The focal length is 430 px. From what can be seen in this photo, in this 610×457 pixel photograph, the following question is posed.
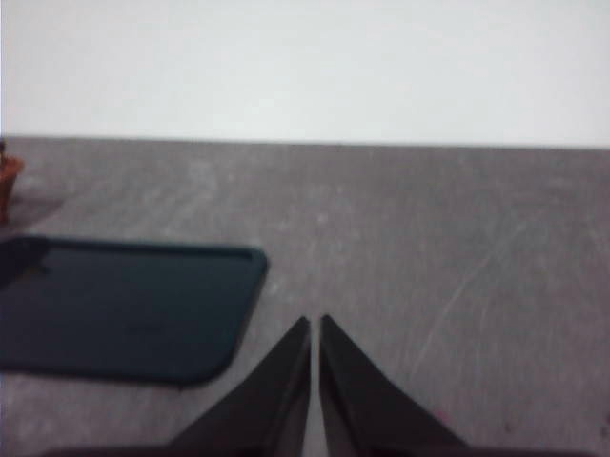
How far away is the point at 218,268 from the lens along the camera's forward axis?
388mm

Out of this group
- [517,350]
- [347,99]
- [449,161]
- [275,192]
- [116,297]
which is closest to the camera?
[517,350]

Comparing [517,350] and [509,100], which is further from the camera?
[509,100]

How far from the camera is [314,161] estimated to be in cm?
64.3

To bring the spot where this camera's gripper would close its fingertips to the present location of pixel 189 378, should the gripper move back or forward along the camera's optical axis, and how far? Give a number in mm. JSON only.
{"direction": "forward", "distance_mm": 150}

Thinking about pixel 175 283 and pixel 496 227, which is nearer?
pixel 175 283

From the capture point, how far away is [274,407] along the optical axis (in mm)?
76

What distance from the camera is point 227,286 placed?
36.2 centimetres

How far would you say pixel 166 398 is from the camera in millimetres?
267

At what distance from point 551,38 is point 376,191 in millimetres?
353

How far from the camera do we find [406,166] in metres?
0.62

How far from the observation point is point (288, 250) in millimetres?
418

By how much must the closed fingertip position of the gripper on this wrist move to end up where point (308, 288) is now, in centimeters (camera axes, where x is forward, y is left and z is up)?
(24.1, 0.5, -2.3)

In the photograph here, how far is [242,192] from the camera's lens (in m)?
0.54

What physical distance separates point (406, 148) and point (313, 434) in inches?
21.14

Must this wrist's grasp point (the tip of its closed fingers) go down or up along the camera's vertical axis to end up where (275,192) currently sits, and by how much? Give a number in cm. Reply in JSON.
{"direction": "up", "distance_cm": 7.3}

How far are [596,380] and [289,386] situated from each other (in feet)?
0.90

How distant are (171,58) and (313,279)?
497mm

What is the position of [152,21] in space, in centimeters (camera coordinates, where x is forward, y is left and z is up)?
(66.4, 24.7, 31.7)

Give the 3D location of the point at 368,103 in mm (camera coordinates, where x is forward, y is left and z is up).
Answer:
(684, -89, 198)

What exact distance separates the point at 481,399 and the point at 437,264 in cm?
15.1

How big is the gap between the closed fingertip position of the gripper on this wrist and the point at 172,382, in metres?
0.19

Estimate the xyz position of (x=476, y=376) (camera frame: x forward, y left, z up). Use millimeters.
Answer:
(280, -106, -97)

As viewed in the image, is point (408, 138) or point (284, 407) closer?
point (284, 407)

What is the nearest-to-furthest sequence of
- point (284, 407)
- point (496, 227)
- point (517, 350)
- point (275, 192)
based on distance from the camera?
point (284, 407) → point (517, 350) → point (496, 227) → point (275, 192)

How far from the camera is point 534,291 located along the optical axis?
1.181ft

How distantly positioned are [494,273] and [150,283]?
0.30 m
